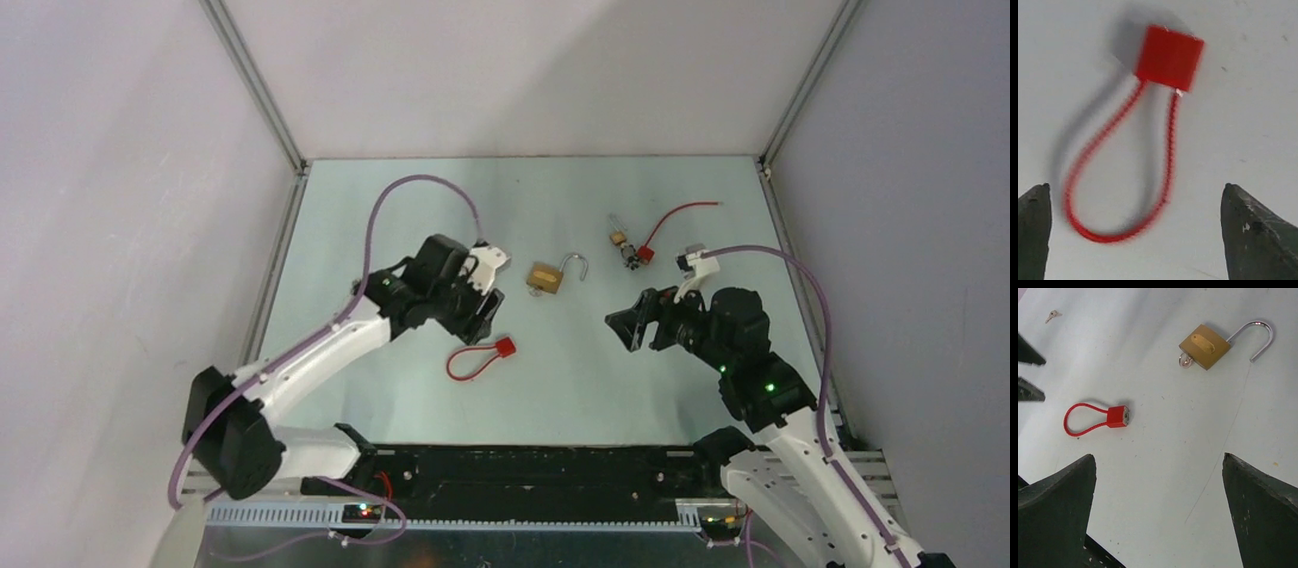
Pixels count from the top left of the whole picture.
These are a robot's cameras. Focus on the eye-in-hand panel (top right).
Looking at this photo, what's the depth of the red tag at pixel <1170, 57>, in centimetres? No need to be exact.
Approximately 25 cm.
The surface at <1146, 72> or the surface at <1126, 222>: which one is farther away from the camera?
The surface at <1126, 222>.
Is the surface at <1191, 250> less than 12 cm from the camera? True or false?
False.
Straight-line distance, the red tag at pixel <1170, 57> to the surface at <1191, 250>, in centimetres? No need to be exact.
Approximately 13 cm.
